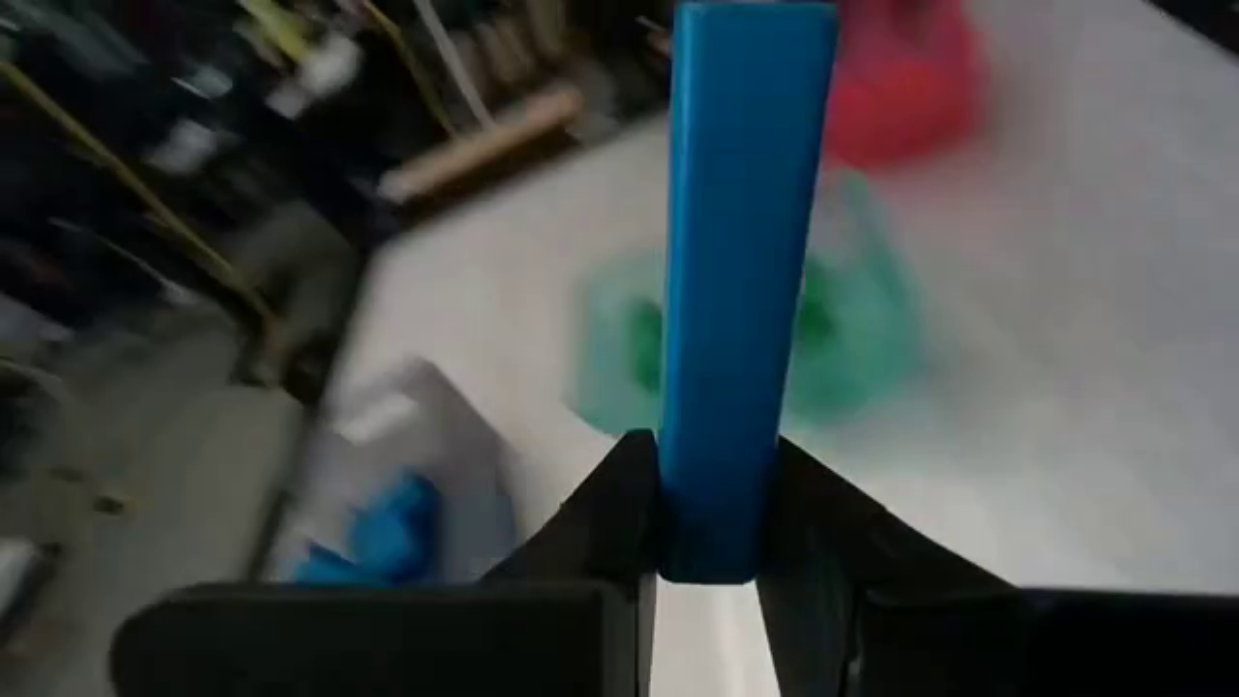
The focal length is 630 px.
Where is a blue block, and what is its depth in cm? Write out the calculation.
Location: (746, 291)
Opposite edges: (666, 287), (798, 294)
Span in the image = sqrt((798 - 666)^2 + (294 - 287)^2) = 132 px
True span ≈ 1.5 cm
Depth = focal length * true span / span in the image = 630 * 1.5 / 132 = 7.2 cm
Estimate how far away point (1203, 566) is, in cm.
23.3
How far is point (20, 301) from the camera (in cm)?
257.9
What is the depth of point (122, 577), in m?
2.552
